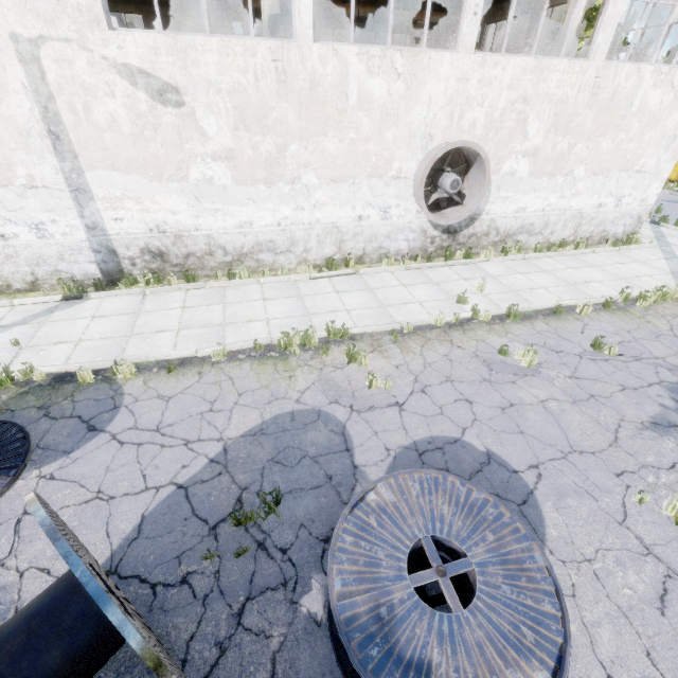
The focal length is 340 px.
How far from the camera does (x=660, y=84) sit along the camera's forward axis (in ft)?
33.4

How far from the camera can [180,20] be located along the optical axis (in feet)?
64.5

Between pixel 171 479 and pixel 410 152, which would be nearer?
pixel 171 479

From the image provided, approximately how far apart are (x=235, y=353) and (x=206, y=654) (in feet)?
15.7

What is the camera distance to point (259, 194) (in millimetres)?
9062

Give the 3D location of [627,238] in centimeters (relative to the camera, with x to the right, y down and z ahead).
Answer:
(1106, -384, 1299)

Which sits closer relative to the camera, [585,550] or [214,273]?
[585,550]

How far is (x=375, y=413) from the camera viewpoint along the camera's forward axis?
582 centimetres

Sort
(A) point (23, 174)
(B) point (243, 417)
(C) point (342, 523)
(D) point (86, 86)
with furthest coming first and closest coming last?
(A) point (23, 174) → (D) point (86, 86) → (B) point (243, 417) → (C) point (342, 523)

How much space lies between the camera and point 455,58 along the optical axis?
27.7 feet

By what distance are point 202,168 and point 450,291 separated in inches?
284

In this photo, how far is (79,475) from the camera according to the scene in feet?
15.6

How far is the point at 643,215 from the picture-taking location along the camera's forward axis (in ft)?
42.4

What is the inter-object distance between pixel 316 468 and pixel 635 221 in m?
15.6

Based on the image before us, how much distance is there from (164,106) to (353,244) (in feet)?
18.8

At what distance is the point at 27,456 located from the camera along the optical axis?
493 centimetres

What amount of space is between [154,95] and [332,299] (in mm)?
5978

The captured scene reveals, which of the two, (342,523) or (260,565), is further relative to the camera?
(260,565)

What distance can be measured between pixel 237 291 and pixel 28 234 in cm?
506

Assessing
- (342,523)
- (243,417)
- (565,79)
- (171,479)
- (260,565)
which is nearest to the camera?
(342,523)

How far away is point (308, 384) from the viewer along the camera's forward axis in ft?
21.0

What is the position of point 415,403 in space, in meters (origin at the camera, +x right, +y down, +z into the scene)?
(1.37, 1.14, 6.05)

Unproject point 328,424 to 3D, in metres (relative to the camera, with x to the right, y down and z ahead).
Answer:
(-0.17, 1.41, 5.61)
